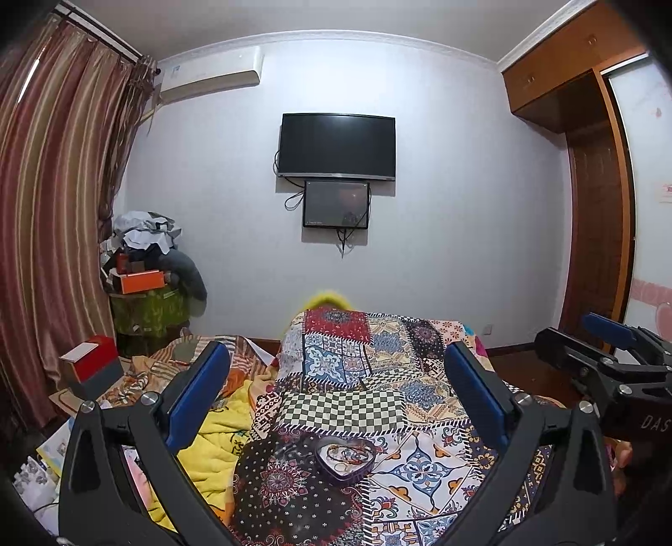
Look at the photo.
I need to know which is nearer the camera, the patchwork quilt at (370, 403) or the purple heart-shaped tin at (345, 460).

The purple heart-shaped tin is the nearer one.

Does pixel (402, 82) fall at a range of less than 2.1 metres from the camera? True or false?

True

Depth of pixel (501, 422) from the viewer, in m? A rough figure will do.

Roughly 0.06 metres from the viewpoint.

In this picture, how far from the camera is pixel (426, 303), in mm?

Its depth is about 1726 millimetres.

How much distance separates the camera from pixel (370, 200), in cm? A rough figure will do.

160 centimetres.

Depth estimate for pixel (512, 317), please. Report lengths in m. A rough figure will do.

1.78 metres.

